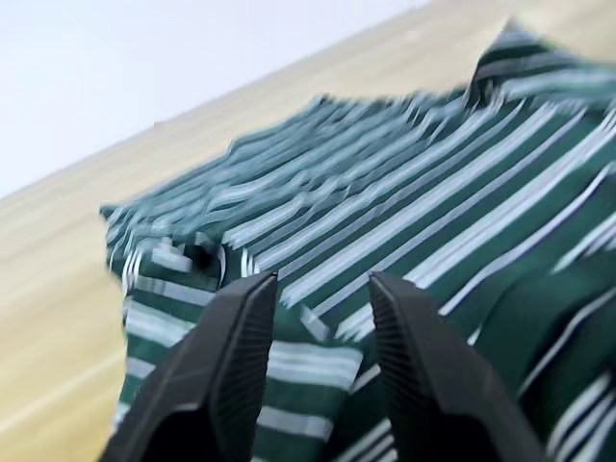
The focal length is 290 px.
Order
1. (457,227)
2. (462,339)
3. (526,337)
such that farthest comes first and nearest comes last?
(457,227), (526,337), (462,339)

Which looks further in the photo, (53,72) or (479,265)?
(53,72)

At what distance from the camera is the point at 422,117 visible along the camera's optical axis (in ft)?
0.877

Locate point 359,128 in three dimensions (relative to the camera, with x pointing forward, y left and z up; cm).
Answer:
(29.4, -4.7, 12.3)

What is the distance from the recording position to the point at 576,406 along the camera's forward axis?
0.091 meters

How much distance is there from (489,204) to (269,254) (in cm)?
14.1

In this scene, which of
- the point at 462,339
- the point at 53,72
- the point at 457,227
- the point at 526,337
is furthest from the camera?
the point at 53,72

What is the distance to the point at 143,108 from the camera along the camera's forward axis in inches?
23.77

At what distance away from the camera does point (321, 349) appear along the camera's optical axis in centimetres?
13.5

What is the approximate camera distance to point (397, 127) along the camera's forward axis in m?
0.270

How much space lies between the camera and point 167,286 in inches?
7.11

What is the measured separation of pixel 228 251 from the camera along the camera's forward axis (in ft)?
0.667

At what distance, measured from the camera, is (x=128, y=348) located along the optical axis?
0.155 meters

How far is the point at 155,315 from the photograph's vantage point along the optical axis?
168 mm

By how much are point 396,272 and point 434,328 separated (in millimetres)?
96

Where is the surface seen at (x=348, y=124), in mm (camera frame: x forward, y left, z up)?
(309, -38, 134)

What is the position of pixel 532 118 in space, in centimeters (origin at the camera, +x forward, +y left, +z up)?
(21.6, -16.3, 9.8)

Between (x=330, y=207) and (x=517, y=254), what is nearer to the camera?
(x=517, y=254)

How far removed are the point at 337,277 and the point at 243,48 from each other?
623mm

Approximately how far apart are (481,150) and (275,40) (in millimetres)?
567

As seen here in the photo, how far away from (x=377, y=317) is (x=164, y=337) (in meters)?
0.124

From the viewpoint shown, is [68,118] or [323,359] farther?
[68,118]

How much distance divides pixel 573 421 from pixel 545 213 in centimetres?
11.2
